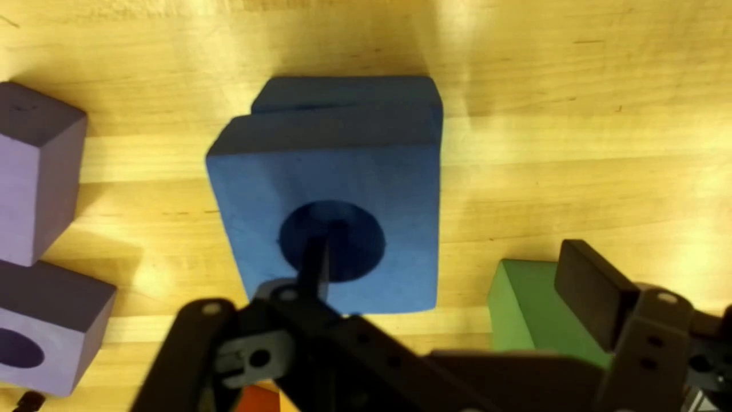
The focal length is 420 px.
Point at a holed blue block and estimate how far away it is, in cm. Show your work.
Pixel: (326, 162)
Endpoints: (215, 195), (438, 195)
Apparent span = 438 - 215 = 223 px
Real span: about 7.1 cm
Depth = focal length * real span / apparent span = 420 * 7.1 / 223 = 13.4 cm
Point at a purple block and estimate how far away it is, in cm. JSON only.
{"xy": [42, 123], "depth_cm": 18.0}
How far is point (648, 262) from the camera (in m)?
0.246
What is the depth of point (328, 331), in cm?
9.2
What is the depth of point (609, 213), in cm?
22.7
